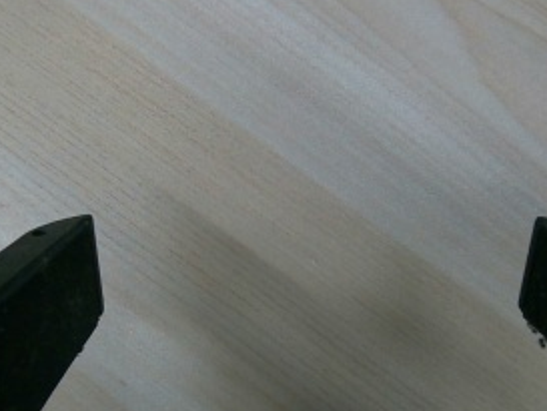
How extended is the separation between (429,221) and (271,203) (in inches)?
1.77

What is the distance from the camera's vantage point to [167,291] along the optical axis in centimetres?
12.2

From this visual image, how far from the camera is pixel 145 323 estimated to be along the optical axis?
4.76 inches

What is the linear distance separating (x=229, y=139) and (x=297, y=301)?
0.050m

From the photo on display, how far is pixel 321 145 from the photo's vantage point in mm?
125

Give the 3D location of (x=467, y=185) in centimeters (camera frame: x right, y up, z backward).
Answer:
(5.5, 0.6, -12.4)

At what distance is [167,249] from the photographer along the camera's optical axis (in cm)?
12.2

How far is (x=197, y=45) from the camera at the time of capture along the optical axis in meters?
0.127

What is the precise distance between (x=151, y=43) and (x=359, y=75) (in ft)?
0.203

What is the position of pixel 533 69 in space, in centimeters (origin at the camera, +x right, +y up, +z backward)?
(7.6, 4.0, -12.6)

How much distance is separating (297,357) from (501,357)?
56 mm

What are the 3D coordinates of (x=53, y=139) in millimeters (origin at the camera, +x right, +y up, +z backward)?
(-64, 19, -125)

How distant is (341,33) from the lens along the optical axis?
127 mm

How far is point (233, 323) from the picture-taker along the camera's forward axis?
121 millimetres

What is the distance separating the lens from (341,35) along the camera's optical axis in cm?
12.7

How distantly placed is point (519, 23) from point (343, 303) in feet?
0.319

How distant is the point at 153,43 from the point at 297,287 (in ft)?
0.270

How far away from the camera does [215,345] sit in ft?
0.395
